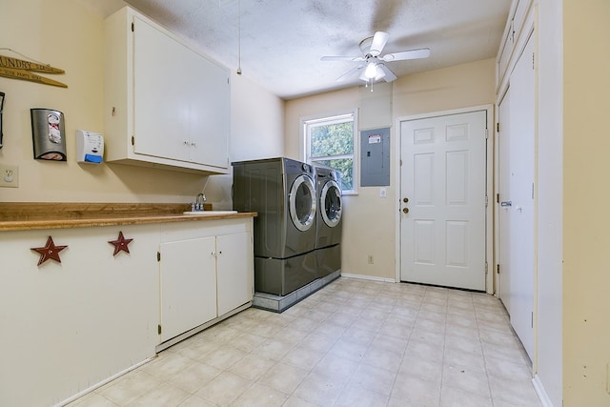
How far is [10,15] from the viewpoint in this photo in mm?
1618

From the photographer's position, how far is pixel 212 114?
8.30 ft

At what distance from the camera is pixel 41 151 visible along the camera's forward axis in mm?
1698

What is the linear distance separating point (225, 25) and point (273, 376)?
107 inches

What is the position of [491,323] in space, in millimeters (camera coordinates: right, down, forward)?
(1533, 988, 2318)

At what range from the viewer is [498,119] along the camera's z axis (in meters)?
2.93

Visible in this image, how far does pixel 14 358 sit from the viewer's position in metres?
1.24

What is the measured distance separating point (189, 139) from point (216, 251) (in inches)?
37.0

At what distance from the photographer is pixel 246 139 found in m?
3.47

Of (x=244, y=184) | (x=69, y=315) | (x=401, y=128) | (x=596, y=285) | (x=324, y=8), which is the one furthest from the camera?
(x=401, y=128)

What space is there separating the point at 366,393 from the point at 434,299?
1742 mm

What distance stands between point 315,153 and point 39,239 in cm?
330

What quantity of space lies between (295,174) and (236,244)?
0.87 m

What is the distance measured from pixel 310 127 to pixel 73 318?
348 cm

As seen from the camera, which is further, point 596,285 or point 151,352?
point 151,352

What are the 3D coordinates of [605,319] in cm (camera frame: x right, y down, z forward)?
(122, 47, 115)

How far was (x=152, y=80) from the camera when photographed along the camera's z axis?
79.2 inches

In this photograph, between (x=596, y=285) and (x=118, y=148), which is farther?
(x=118, y=148)

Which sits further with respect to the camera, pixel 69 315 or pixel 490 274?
pixel 490 274

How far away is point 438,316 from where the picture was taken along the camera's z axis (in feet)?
8.13

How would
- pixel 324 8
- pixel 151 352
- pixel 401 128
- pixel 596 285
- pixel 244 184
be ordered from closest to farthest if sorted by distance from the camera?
pixel 596 285
pixel 151 352
pixel 324 8
pixel 244 184
pixel 401 128

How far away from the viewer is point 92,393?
58.0 inches

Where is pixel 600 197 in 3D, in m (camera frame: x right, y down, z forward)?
(1.21, -0.02, 1.16)
